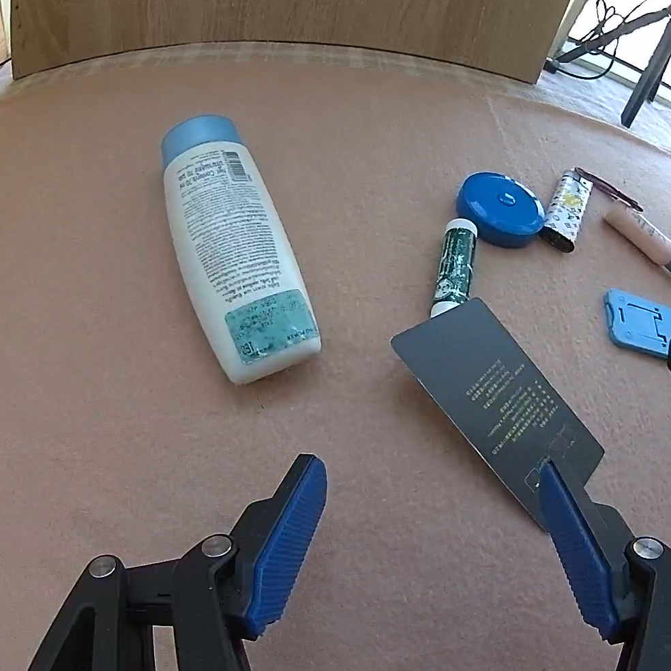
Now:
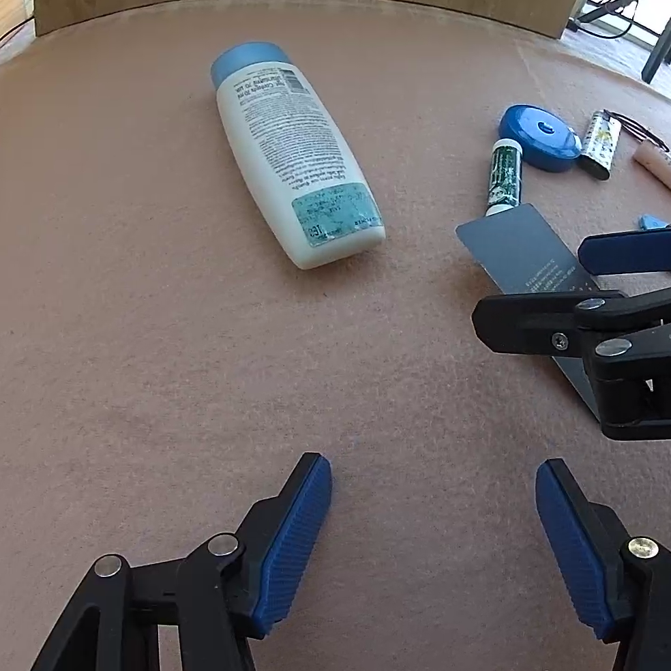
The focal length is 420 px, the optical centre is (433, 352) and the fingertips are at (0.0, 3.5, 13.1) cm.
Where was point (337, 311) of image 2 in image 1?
[275, 424]
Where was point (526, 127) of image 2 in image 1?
[484, 201]
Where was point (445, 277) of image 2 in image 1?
[386, 384]
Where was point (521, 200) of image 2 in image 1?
[469, 294]
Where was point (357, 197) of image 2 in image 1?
[291, 308]
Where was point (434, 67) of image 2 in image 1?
[395, 129]
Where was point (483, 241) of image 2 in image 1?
[421, 351]
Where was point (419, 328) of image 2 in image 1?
[356, 440]
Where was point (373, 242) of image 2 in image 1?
[307, 355]
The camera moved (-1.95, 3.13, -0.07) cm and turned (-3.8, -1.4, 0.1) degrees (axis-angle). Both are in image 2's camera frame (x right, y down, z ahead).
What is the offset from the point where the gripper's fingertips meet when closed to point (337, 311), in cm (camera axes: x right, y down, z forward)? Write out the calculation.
In image 1: (275, 424)
Lens distortion: small
Corrected for the turn = (275, 424) rotated by (3.8, 1.4, -0.1) degrees = (288, 395)
Disparity in y = 395 − 311 = 84 px
Pixels from centre = 395 − 352 = 43 px
Depth = (focal length × move down − pixels from centre × move ahead) / disparity = (420 × 3.13 − 43 × (-0.07)) / 84 = (1314.6 − (-3.01)) / 84 = 1317.61 / 84 = 15.7 cm
Right of the camera = (x − centre x) × depth / focal length = (337 − 433) × 15.7 / 420 = -3.6 cm
Down from the camera = (y − centre y) × depth / focal length = (311 − 352) × 15.7 / 420 = -1.5 cm
From the fingertips = (right, down, depth) − fingertips = (-3.6, -1.5, 15.7) − (0.0, 3.5, 13.1) = (-3.6, -5.0, 2.6) cm
Between the fingers? no
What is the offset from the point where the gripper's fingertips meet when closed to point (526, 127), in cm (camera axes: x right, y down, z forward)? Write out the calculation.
In image 1: (484, 201)
Lens distortion: too large to triangulate
Depth by eye ≈ 20.6 cm
Right of the camera ≈ 5.1 cm
Down from the camera ≈ -12.5 cm
From the fingertips = (right, down, depth) − fingertips = (5.1, -12.5, 20.6) − (0.0, 3.5, 13.1) = (5.1, -16.0, 7.5) cm
Between the fingers? no
